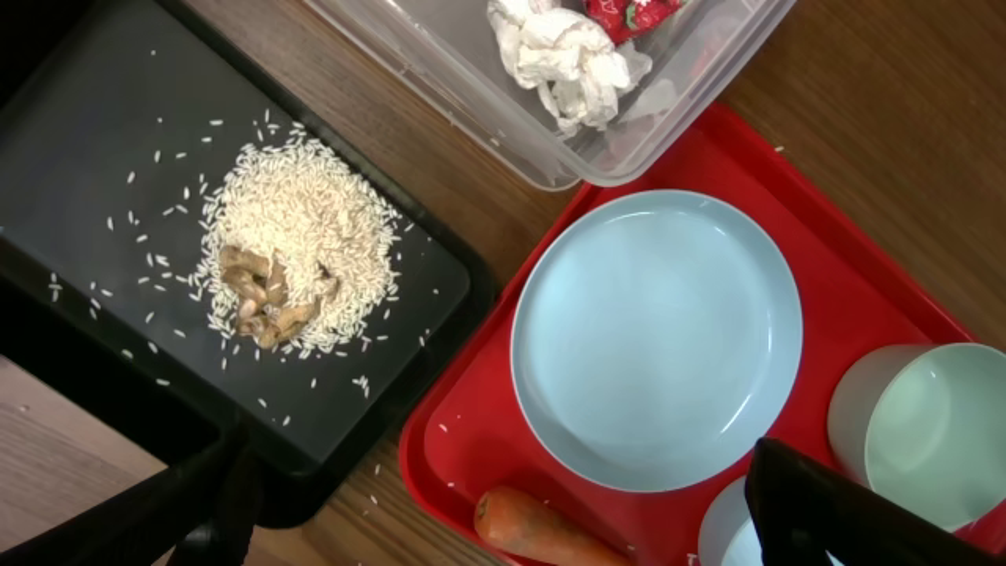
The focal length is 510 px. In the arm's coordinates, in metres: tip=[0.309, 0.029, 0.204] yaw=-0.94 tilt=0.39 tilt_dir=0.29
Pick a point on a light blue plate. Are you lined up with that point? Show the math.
Light blue plate: at (657, 323)
Going straight down, the gripper lands at: (454, 307)
Error right in the picture ≈ 0.128 m
Error up in the picture ≈ -0.011 m
Picture right, in the arm's axes = (cos(yaw), sin(yaw)) = (cos(-0.94), sin(-0.94)) = (0.590, -0.808)
Picture up, in the arm's axes = (-sin(yaw), cos(yaw)) = (0.808, 0.590)
Move = error right * picture right + error up * picture up = 0.128 * (0.590, -0.808) + (-0.011) * (0.808, 0.590) = (0.067, -0.110) m
Target = tip + move = (0.309, 0.029) + (0.067, -0.110) = (0.376, -0.081) m
Distance to move = sqrt(0.067^2 + (-0.110)^2) = 0.129 m
Lined up (within 0.02 m)? 0.129 >= 0.02, so no
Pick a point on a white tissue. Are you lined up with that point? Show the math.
White tissue: at (560, 55)
Going straight down, the gripper lands at: (454, 307)
Error right in the picture ≈ 0.054 m
Error up in the picture ≈ 0.136 m
Picture right, in the arm's axes = (cos(yaw), sin(yaw)) = (cos(-0.94), sin(-0.94)) = (0.590, -0.808)
Picture up, in the arm's axes = (-sin(yaw), cos(yaw)) = (0.808, 0.590)
Move = error right * picture right + error up * picture up = 0.054 * (0.590, -0.808) + 0.136 * (0.808, 0.590) = (0.142, 0.037) m
Target = tip + move = (0.309, 0.029) + (0.142, 0.037) = (0.451, 0.066) m
Distance to move = sqrt(0.142^2 + 0.037^2) = 0.147 m
Lined up (within 0.02 m)? 0.147 >= 0.02, so no
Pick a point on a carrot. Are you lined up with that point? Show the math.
Carrot: at (519, 525)
Going straight down, the gripper lands at: (454, 307)
Error right in the picture ≈ 0.036 m
Error up in the picture ≈ -0.123 m
Picture right, in the arm's axes = (cos(yaw), sin(yaw)) = (cos(-0.94), sin(-0.94)) = (0.590, -0.808)
Picture up, in the arm's axes = (-sin(yaw), cos(yaw)) = (0.808, 0.590)
Move = error right * picture right + error up * picture up = 0.036 * (0.590, -0.808) + (-0.123) * (0.808, 0.590) = (-0.078, -0.102) m
Target = tip + move = (0.309, 0.029) + (-0.078, -0.102) = (0.231, -0.073) m
Distance to move = sqrt((-0.078)^2 + (-0.102)^2) = 0.128 m
Lined up (within 0.02 m)? 0.128 >= 0.02, so no
